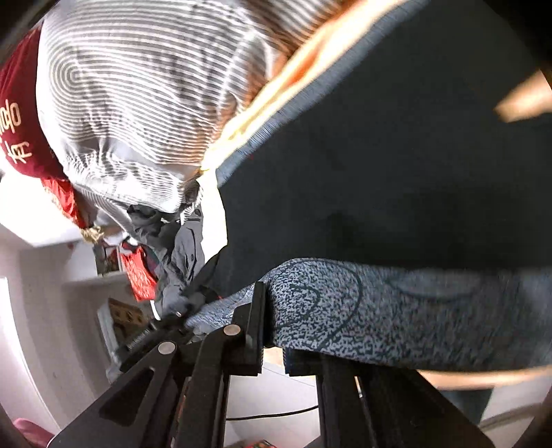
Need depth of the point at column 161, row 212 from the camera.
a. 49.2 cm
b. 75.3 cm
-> b. 75.3 cm
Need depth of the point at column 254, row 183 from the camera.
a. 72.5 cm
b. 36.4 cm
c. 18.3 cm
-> b. 36.4 cm
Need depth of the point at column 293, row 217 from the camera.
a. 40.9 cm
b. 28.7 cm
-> b. 28.7 cm
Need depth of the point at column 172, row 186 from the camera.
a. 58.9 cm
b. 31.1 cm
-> a. 58.9 cm
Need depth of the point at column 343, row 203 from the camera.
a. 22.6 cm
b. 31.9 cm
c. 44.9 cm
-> a. 22.6 cm
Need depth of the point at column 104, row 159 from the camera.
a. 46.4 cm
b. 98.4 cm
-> a. 46.4 cm
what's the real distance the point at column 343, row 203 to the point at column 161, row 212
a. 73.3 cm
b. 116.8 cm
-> a. 73.3 cm
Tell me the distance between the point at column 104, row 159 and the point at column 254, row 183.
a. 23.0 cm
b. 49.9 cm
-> b. 49.9 cm
